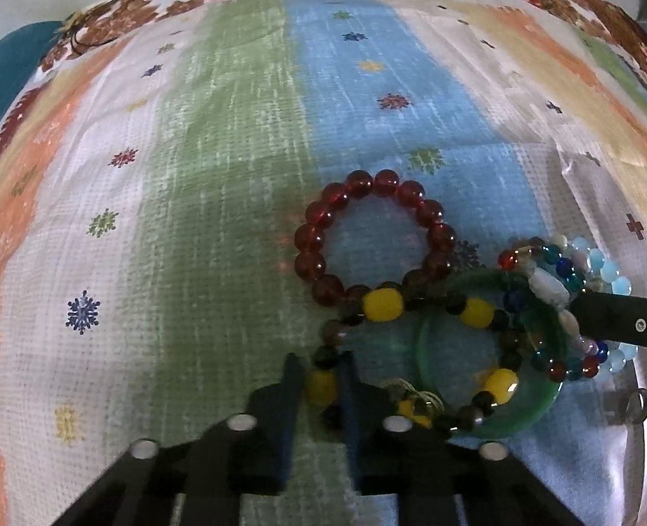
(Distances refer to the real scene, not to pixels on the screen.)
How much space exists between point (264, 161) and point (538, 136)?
18.0cm

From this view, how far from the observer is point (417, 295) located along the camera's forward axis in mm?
121

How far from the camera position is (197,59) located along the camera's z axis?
0.232 metres

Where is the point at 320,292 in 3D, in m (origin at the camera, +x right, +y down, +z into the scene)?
(-0.001, 0.012, 0.127)

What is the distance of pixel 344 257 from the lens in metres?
0.137

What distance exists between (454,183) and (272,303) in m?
0.108

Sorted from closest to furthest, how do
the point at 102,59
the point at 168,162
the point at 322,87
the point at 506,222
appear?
1. the point at 506,222
2. the point at 168,162
3. the point at 322,87
4. the point at 102,59

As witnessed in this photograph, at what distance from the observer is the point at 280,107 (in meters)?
0.187

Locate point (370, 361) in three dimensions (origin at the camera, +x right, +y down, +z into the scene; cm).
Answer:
(1.8, 3.7, 11.6)

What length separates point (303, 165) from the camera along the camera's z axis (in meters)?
0.162

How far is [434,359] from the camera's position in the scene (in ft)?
0.379

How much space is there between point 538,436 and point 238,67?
30.4cm

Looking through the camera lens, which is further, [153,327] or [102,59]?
[102,59]

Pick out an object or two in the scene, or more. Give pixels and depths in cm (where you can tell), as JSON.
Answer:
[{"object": "striped cloth", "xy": [220, 204], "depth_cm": 15.3}, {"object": "green bangle", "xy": [534, 411]}, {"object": "small metal ring", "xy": [637, 406]}, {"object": "yellow-and-dark bead bracelet", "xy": [382, 305]}, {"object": "red bead bracelet", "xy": [359, 185]}]

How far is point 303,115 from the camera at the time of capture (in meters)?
0.181

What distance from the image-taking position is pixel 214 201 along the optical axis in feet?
0.505
